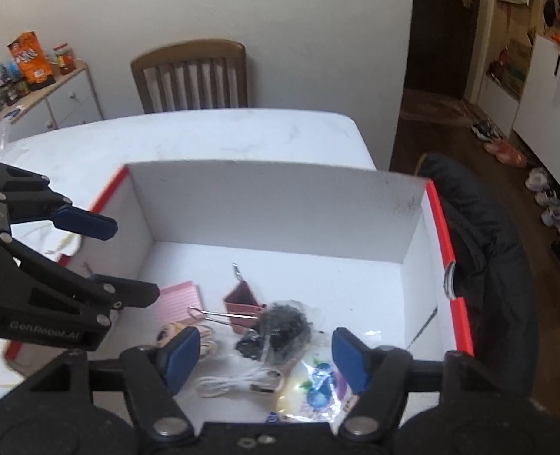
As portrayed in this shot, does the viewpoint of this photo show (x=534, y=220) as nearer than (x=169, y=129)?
No

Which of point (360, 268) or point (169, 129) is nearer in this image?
point (360, 268)

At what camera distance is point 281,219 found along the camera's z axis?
302mm

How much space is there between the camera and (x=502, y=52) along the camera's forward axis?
1.855 metres

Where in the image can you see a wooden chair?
(190, 75)

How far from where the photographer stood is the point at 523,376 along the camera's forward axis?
0.194 metres

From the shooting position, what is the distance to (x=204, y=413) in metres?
0.216

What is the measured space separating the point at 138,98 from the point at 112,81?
5.84 inches

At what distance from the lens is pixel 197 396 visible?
0.226 meters

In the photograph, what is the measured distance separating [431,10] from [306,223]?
2.809 meters

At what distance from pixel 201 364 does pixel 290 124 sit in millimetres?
425

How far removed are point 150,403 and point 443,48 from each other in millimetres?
3105

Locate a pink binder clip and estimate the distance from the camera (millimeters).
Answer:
[242, 304], 238 millimeters

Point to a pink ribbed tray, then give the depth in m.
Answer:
(180, 302), 0.292 m

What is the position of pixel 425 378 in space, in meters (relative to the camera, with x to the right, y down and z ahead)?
(0.044, 0.044, 0.082)

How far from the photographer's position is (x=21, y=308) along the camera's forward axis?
0.092 meters

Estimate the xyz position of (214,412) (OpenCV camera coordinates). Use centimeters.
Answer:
(-5.0, 14.2, 21.7)

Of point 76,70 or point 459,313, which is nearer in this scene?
point 459,313

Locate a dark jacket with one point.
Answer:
[488,239]

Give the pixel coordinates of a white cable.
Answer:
(238, 382)

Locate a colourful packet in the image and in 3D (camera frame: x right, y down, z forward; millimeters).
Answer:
[321, 391], at (28, 105, 190)

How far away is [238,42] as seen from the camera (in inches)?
39.78

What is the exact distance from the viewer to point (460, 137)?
2085 mm
